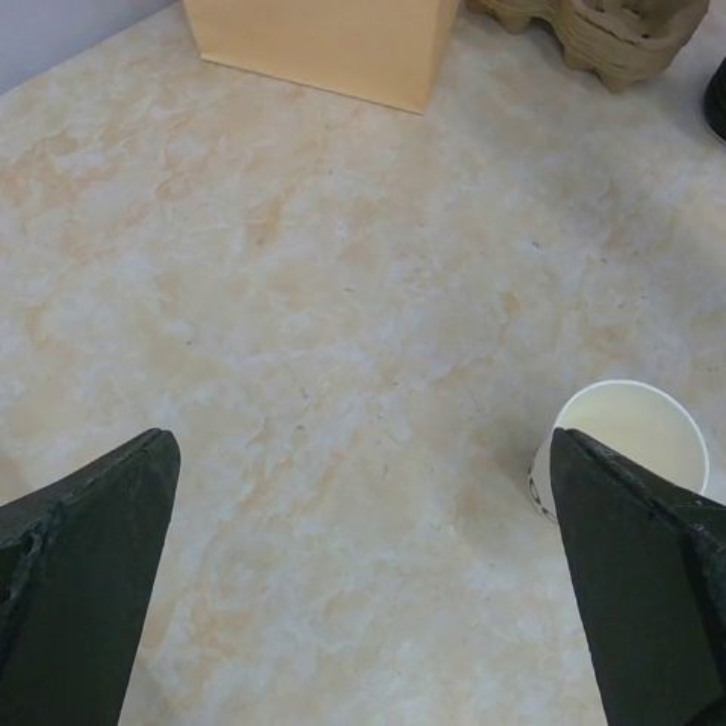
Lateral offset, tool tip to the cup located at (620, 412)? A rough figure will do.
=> Laterally, the cup located at (620, 412) lies away from the gripper tips by 158 millimetres right.
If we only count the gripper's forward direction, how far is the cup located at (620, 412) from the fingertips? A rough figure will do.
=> In the gripper's forward direction, the gap from the tips to the cup located at (620, 412) measures 153 millimetres.
